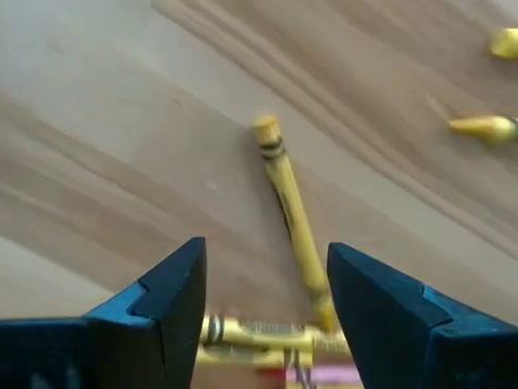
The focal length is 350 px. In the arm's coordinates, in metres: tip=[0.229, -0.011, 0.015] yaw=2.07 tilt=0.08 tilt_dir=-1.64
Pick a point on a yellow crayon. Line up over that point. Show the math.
Yellow crayon: pixel (269, 135)
Spot straight below the gripper: (274, 221)
Gap right in the image ≈ -0.003 m
Gap up in the image ≈ 0.034 m
Image right, in the arm's axes = (cos(yaw), sin(yaw)) = (cos(2.07), sin(2.07)) = (-0.479, 0.878)
Image up, in the arm's axes = (-sin(yaw), cos(yaw)) = (-0.878, -0.479)
Move = gap right · image right + gap up · image up = -0.003 · (-0.479, 0.878) + 0.034 · (-0.878, -0.479) = (-0.028, -0.019) m
New position = tip + move = (0.229, -0.011) + (-0.028, -0.019) = (0.201, -0.030) m
Length of the move = √((-0.028)² + (-0.019)²) = 0.034 m
Lined up already (within 0.02 m)? 0.034 ≥ 0.02, so no
